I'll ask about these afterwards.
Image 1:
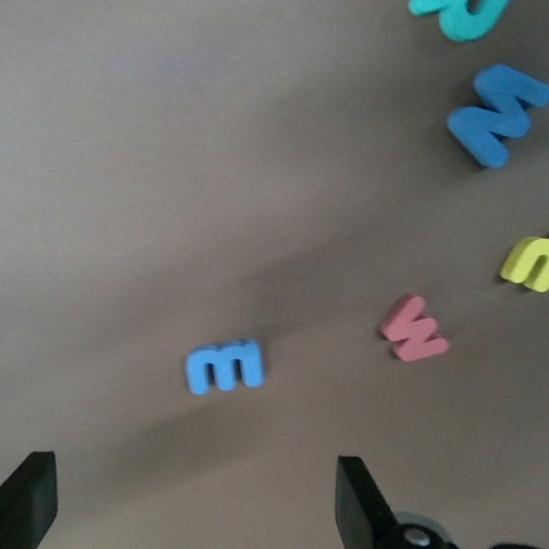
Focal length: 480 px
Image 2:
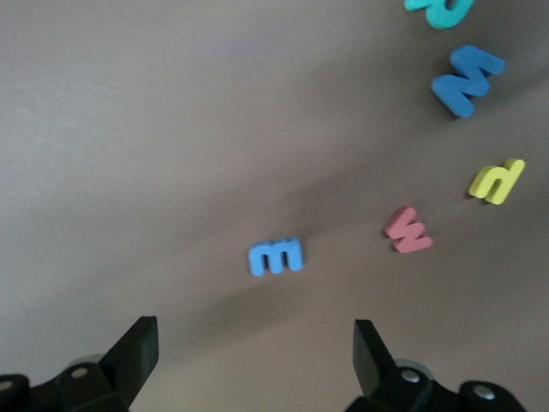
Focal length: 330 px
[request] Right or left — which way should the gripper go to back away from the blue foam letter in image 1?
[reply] Left
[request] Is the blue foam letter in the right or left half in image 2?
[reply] Right
